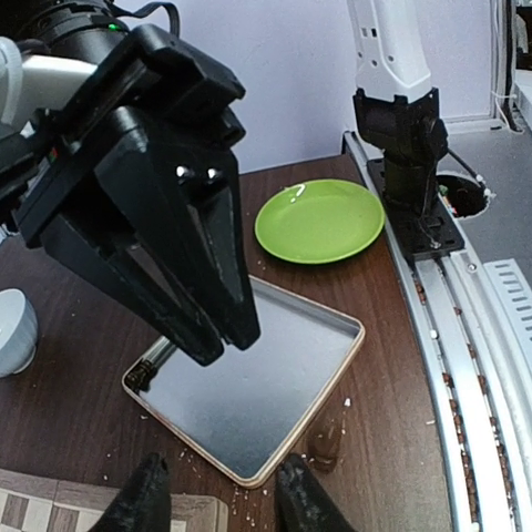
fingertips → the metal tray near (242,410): 8.4in
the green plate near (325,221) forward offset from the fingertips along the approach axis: 13.8in
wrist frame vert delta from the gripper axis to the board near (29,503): 7.8in down
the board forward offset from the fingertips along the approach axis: 3.4in
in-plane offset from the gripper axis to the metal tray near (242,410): 0.7in right, 5.4in down
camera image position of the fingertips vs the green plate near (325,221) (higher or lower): lower
